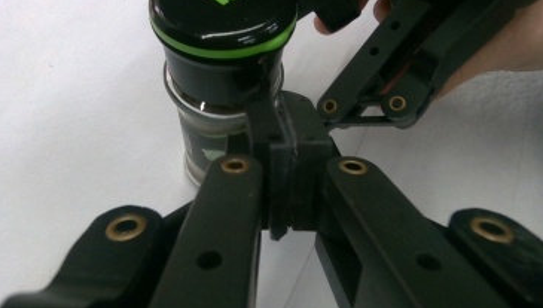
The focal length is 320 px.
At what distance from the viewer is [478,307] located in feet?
0.152

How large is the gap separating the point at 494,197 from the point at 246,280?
0.647 ft

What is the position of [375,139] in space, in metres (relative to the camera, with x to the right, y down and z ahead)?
(0.064, -0.009, 0.202)

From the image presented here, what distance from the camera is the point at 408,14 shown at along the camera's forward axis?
10.6cm

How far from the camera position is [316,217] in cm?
9.0

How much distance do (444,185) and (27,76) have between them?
261mm

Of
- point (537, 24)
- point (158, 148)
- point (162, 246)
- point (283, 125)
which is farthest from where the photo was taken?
point (158, 148)

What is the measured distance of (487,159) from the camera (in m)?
0.206

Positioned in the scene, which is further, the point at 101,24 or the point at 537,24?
the point at 101,24

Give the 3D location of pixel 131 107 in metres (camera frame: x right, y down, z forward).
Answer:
(-0.085, -0.028, 0.191)

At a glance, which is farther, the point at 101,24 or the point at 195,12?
the point at 101,24

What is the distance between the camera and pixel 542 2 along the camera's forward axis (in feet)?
0.388

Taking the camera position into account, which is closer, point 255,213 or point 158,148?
point 255,213

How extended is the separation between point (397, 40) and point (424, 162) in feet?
0.372

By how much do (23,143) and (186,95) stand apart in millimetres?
130

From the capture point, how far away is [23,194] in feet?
0.519

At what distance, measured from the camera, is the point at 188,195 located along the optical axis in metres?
0.170

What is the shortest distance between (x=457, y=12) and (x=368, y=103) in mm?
37

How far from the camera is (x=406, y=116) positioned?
106 millimetres

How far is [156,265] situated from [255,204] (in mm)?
22

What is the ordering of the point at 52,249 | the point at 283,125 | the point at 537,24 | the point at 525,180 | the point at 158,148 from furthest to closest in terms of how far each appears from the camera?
the point at 525,180, the point at 158,148, the point at 52,249, the point at 537,24, the point at 283,125

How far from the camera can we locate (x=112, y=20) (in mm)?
222

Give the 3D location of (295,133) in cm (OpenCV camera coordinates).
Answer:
(0.6, -0.6, 8.8)
